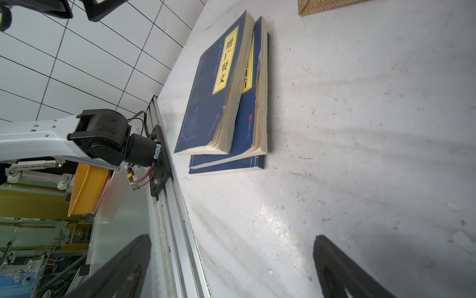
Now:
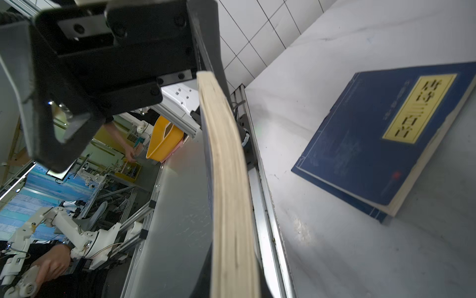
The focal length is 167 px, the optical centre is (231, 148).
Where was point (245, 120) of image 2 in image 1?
[158, 131]
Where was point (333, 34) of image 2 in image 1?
[212, 21]
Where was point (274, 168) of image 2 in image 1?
[184, 170]
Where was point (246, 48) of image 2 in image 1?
[142, 57]
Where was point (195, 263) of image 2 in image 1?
out of view
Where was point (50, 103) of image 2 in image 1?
moved
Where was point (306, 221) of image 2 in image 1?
[214, 214]
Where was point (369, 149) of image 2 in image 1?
[241, 113]
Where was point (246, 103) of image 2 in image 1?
[159, 113]
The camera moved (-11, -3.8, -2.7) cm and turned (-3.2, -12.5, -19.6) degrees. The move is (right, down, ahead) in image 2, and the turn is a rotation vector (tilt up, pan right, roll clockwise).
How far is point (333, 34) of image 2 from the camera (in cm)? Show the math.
Match in image 1: (212, 21)
Lens distortion: small, but non-square pixels can throw off triangulation
Depth ≈ 41.9 cm
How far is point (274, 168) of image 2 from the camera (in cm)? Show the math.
Match in image 1: (184, 170)
Lens distortion: small
Without the rotation = (184, 170) rotated by (3.2, 12.5, 19.6) degrees = (218, 150)
Parallax in x = 218 - 274 = -56 px
Pixels from centre = 218 - 231 = -13 px
Depth = (focal length × move right - pixels from centre × move ahead) / parallax = (167 × (-11) - (-13) × (-2.7)) / (-56) = (-1837 - 35.1) / (-56) = -1872.1 / (-56) = 33.4 cm
